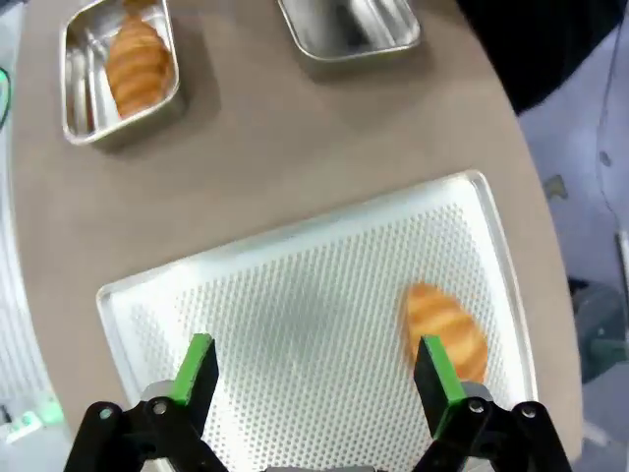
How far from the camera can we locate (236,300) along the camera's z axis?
319 millimetres

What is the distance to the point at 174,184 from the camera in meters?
0.33

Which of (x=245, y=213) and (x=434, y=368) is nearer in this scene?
(x=434, y=368)

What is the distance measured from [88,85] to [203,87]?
14.4 cm

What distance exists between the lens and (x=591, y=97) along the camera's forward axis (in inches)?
53.95

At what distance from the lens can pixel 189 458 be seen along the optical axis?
70 millimetres

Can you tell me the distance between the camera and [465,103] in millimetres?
349

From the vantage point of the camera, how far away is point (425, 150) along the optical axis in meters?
0.34

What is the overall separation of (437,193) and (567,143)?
1529mm

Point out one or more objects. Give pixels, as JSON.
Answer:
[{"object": "croissant", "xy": [447, 328]}]

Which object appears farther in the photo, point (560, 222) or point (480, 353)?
point (560, 222)

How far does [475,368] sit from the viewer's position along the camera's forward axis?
278 millimetres

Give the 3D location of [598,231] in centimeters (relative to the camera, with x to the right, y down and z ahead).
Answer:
(134.8, -5.4, 130.9)

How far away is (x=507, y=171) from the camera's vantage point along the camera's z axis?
0.34 meters

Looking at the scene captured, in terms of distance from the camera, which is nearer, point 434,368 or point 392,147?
point 434,368

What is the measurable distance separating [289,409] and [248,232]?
0.17m

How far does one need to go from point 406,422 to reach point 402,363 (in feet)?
0.21

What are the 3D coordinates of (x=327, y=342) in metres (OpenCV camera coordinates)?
(0.012, 0.092, 0.320)
